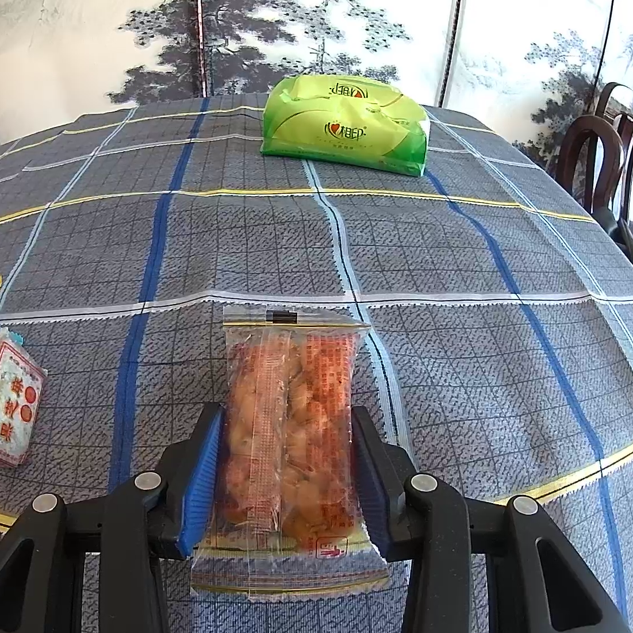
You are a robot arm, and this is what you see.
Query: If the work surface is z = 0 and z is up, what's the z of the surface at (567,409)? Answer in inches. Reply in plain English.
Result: Its height is 0.0 inches.
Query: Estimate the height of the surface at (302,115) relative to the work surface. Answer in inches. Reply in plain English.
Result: It's 1.6 inches up.
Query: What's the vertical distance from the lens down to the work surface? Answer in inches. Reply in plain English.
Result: It's 4.8 inches up.
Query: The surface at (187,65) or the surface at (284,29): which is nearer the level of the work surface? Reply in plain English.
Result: The surface at (187,65) is lower.
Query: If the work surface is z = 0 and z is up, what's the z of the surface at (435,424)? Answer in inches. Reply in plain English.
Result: It's 0.0 inches up.
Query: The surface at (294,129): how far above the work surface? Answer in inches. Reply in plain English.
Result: Its height is 1.1 inches.
